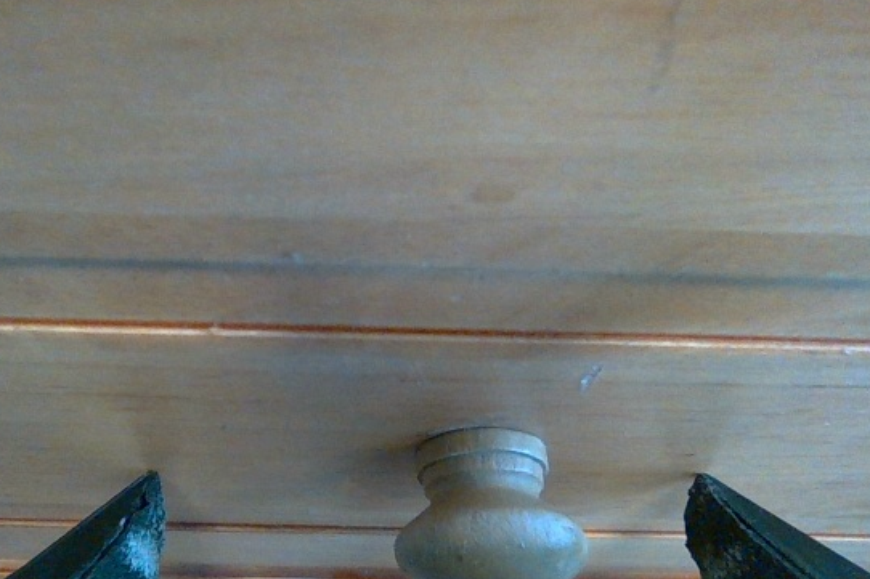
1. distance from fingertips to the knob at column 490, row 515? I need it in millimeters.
25 mm
